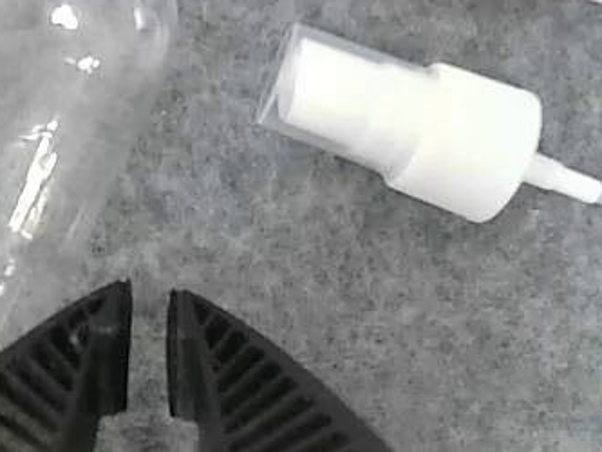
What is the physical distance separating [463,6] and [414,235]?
0.044 meters

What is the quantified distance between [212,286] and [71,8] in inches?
2.15

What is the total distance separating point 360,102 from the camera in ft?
0.433

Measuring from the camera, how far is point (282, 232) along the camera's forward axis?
0.145 metres

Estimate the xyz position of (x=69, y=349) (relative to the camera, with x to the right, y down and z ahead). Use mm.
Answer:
(-33, 18, 114)

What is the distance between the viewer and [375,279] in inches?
5.85

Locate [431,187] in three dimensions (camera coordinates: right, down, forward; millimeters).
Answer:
(21, -6, 135)

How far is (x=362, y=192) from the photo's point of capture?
0.148 meters

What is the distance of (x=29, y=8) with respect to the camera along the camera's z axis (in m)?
0.134

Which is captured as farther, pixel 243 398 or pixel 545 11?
pixel 545 11

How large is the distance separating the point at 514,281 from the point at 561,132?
29 mm

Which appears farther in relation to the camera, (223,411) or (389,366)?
(389,366)

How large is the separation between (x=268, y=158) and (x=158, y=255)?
1.03 inches

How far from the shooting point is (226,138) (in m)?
0.143

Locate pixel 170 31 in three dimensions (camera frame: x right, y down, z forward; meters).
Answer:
(-0.023, -0.034, 0.141)

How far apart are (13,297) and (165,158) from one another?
3.5 cm

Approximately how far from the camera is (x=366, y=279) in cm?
14.8

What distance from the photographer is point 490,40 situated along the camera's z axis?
0.510ft

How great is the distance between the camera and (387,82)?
133mm

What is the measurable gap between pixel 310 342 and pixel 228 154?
0.118 feet
